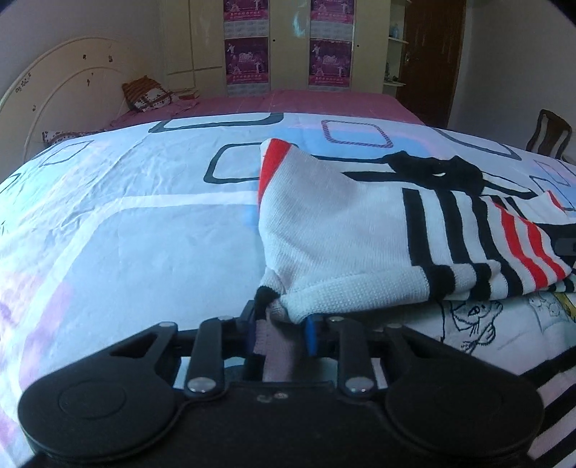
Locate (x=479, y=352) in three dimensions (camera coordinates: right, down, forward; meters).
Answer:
(0.123, 0.068, 0.122)

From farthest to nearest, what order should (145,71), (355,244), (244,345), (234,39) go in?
(234,39) → (145,71) → (355,244) → (244,345)

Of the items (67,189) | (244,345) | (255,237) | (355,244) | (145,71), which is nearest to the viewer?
(244,345)

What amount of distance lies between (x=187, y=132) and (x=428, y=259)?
39.0 cm

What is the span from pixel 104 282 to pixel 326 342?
6.58 inches

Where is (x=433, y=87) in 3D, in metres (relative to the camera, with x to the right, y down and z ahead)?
(1.766, -1.826, 2.373)

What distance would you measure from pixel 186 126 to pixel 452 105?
3.44 metres

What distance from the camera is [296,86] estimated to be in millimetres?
2096

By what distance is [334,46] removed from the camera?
1.84 meters

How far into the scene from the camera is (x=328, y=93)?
162.4 centimetres

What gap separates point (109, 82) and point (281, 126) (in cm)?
147.7

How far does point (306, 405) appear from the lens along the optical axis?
0.173 feet

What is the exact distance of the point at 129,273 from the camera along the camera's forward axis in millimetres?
176

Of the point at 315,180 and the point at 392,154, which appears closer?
the point at 315,180

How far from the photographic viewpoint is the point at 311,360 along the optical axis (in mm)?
129

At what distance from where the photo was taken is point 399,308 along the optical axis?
0.489 ft

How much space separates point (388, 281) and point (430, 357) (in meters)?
0.06

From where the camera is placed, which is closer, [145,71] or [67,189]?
[67,189]

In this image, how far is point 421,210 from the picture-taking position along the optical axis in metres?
0.20

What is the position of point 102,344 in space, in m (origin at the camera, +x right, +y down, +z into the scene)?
(-0.112, 0.063, 0.131)

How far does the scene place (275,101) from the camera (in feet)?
4.67

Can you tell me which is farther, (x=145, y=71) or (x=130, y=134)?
(x=145, y=71)

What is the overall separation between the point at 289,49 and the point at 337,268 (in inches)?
94.36
